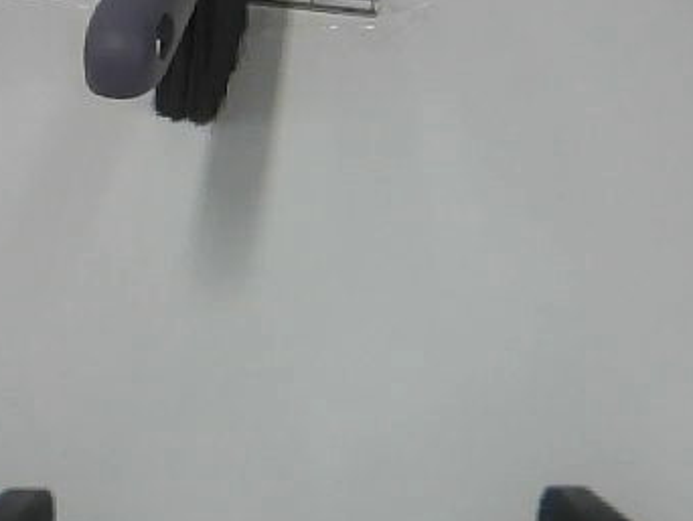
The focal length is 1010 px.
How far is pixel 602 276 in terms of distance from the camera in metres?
0.488

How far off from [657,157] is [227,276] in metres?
0.244

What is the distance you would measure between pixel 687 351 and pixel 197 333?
0.718 ft

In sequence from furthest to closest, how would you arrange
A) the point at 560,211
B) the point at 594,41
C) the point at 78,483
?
the point at 594,41 → the point at 560,211 → the point at 78,483

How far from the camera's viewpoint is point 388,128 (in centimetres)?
54.2

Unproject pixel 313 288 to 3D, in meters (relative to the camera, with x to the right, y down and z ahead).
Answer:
(-0.015, 0.013, 0.461)

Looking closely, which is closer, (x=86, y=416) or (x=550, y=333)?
(x=86, y=416)

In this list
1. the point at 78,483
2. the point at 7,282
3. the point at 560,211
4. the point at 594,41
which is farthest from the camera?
the point at 594,41

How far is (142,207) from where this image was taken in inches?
18.99

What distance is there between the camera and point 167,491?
383mm

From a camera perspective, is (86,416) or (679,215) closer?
(86,416)

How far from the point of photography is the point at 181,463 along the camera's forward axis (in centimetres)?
39.2

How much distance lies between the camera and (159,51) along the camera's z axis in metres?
0.368

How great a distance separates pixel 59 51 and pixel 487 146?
23.7 cm

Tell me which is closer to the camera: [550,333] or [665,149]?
[550,333]

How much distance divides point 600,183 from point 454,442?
18.5cm

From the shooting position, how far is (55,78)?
0.538 metres

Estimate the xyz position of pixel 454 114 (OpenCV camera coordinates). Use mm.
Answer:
(58, -79, 556)

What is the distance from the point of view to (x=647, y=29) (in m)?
0.630

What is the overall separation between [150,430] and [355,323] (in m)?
0.104

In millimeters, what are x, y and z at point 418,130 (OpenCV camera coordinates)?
(38, -69, 544)

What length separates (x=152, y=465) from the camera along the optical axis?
1.278 feet

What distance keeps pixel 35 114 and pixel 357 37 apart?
7.50 inches
